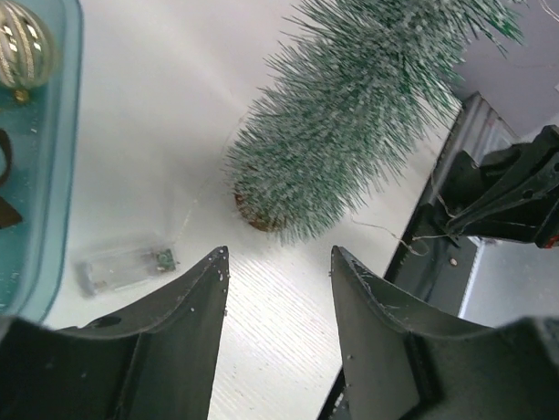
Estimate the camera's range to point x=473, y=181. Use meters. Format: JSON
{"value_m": 0.555}
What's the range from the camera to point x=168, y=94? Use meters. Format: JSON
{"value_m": 0.422}
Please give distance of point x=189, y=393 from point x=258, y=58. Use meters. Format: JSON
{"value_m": 0.498}
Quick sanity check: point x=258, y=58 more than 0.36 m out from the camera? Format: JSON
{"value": true}
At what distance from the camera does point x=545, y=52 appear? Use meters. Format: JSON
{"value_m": 0.664}
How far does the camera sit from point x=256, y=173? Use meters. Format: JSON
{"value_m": 0.327}
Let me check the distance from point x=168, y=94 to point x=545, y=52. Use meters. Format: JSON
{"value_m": 0.699}
